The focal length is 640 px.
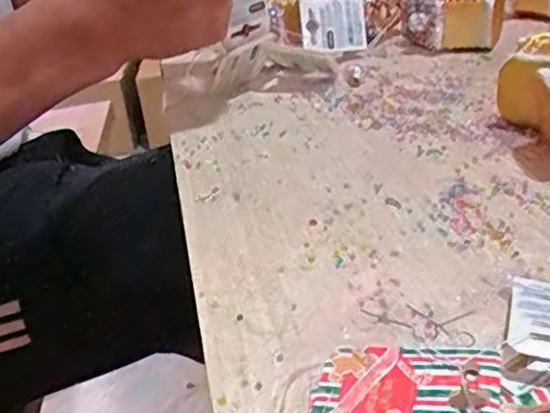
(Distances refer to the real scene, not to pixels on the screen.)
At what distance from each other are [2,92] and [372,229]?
0.23 m

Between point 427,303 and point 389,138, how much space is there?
172 millimetres

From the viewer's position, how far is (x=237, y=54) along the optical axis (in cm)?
49.0

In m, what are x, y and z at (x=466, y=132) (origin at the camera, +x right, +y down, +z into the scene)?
(0.120, -0.046, 0.401)

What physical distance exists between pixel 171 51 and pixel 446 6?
25.2 cm

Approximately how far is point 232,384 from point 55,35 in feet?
0.85

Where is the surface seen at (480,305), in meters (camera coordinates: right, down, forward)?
(0.082, 0.040, 0.254)

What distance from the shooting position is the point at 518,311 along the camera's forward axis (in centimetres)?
23.5

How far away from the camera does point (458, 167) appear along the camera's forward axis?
0.36 meters

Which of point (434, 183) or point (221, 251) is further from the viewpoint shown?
point (434, 183)

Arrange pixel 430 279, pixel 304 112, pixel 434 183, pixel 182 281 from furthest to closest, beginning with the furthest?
pixel 182 281 > pixel 304 112 > pixel 434 183 > pixel 430 279

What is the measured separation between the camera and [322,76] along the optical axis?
52.5 cm

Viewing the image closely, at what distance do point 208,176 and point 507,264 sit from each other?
184mm

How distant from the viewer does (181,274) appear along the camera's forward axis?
1.750 ft

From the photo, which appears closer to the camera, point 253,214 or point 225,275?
point 225,275

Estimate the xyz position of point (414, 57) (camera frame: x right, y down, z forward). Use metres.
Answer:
(0.120, -0.128, 0.551)

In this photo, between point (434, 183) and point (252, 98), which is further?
point (252, 98)

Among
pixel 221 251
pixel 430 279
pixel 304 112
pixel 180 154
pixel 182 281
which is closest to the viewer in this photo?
pixel 430 279

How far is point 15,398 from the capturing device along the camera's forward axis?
0.54 m

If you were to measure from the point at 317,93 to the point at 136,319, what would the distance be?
0.24 m

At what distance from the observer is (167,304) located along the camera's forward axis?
53.9 cm

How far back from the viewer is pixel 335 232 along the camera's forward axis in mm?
314

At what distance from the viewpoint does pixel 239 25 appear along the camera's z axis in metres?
0.51
